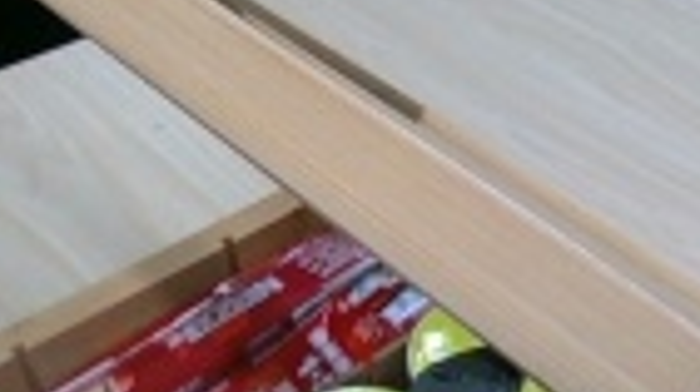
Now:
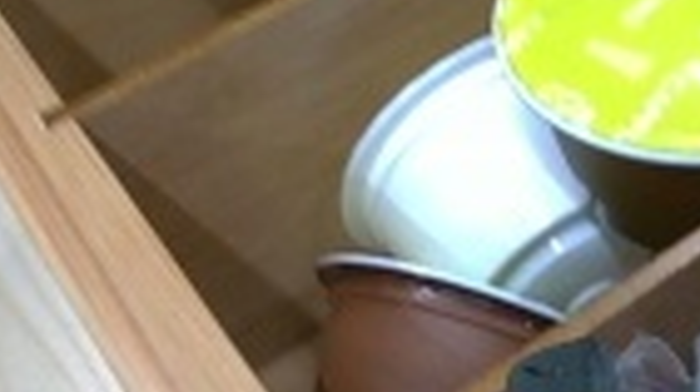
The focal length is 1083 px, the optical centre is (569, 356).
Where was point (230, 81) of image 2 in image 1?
out of view
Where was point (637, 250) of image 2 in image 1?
out of view
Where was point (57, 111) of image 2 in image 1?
out of view
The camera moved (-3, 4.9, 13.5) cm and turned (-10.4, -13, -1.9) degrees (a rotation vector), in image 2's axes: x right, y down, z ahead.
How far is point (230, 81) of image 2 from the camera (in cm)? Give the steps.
In image 1: out of view, so can't triangulate
Estimated depth: about 15.0 cm
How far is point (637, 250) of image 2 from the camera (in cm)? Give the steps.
In image 1: out of view, so can't triangulate
Estimated depth: about 14.7 cm
